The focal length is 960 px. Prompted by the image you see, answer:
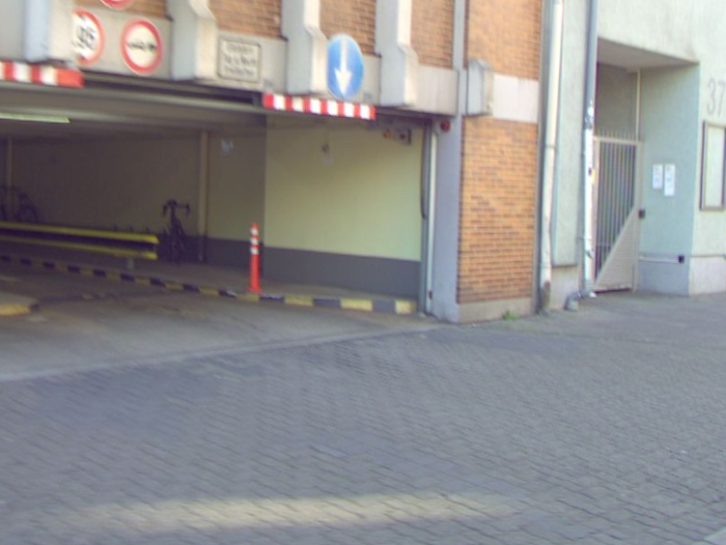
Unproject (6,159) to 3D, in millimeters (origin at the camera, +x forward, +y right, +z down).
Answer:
(19221, -7487, -2265)

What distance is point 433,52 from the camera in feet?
33.0

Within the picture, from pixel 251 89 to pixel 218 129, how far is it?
678 centimetres

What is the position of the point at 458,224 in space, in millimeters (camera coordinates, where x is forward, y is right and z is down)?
(10504, 973, -495)

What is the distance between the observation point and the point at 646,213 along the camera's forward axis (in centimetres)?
1487

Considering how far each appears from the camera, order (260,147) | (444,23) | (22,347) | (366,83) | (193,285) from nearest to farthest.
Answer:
(22,347) → (366,83) → (444,23) → (193,285) → (260,147)

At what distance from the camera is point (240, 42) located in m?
7.85

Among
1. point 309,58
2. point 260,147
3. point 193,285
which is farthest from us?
point 260,147

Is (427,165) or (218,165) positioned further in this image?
(218,165)

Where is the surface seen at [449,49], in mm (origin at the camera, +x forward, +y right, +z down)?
(10258, 882, -2245)

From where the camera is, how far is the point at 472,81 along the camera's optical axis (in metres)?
10.3

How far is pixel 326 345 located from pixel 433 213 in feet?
9.02

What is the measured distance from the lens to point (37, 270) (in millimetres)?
12439

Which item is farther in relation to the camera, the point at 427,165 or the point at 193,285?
the point at 193,285

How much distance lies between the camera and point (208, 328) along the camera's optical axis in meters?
8.56

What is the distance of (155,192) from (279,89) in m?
8.20

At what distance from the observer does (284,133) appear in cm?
1274

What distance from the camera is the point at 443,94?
10.1m

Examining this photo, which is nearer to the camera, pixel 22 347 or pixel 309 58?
pixel 22 347

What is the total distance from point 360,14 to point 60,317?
3.95 meters

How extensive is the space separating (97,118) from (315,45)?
7.68 meters

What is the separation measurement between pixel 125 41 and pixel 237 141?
7.71 meters

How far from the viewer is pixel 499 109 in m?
10.7
